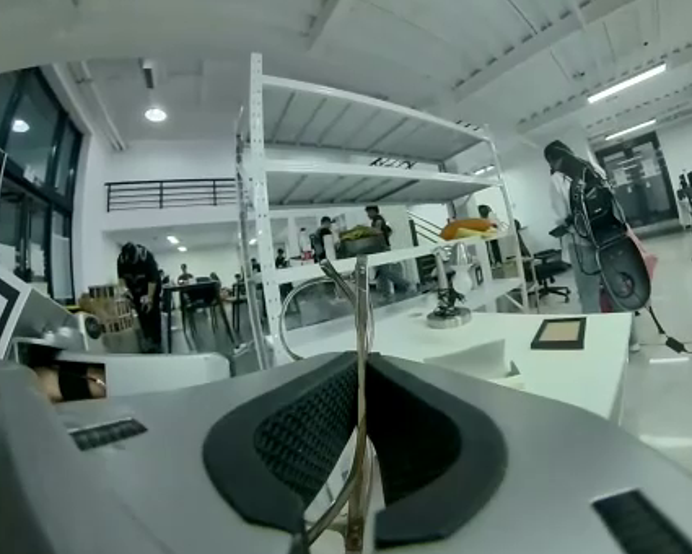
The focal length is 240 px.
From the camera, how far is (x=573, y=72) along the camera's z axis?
1.690 meters

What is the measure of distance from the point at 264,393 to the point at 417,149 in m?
2.135

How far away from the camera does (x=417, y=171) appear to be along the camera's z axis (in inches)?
47.52

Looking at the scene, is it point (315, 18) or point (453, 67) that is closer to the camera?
point (315, 18)

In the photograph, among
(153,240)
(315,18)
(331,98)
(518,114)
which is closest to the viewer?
(331,98)

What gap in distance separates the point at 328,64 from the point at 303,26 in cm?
48.2

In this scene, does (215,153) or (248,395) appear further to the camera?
(215,153)

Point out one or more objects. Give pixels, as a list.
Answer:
- glasses (362, 445)

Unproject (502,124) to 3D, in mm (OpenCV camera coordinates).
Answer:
(2635, -2467, 3107)

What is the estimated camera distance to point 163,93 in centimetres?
336.8

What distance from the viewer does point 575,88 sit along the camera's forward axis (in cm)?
201.5

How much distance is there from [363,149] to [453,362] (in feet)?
5.581

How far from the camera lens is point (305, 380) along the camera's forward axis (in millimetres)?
91

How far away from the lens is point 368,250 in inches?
55.94

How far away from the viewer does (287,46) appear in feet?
4.659

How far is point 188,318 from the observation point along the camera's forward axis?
335.2cm

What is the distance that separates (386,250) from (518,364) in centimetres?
109.8

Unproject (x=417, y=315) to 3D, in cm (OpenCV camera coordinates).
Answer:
(28.2, 15.7, 96.2)
